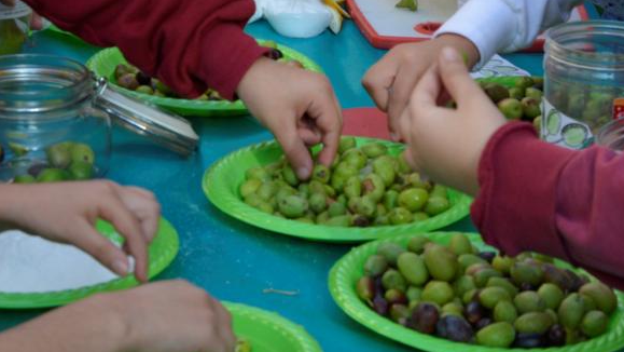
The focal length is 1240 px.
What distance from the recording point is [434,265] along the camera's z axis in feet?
3.99

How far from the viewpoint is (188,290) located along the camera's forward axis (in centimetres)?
101

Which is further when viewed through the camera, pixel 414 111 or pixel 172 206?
pixel 172 206

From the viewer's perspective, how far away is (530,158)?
3.30 feet

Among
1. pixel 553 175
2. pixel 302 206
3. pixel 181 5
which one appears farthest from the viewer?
pixel 181 5

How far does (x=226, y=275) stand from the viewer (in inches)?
50.1

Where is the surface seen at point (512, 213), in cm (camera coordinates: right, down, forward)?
(16, 3, 101)

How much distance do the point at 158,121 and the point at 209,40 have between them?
0.45ft

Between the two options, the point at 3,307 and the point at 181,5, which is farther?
the point at 181,5

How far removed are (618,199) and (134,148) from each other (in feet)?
2.61

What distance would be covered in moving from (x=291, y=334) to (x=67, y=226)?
22 cm

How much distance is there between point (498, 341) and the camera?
3.67 feet

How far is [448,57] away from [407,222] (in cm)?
25

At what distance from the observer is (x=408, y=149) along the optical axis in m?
1.15

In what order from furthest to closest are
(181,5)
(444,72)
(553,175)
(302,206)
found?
(181,5), (302,206), (444,72), (553,175)

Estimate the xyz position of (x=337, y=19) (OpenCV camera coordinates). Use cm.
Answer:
(4, -26, 206)

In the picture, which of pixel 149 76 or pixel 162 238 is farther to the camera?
pixel 149 76

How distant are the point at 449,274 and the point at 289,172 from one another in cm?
32

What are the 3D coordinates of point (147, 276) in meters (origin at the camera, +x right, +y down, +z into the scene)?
(-0.14, 0.09, 1.08)

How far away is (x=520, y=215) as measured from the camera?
1.01 meters

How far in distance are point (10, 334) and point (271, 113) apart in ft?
2.17

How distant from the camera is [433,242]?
50.8 inches

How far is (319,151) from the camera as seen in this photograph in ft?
5.05
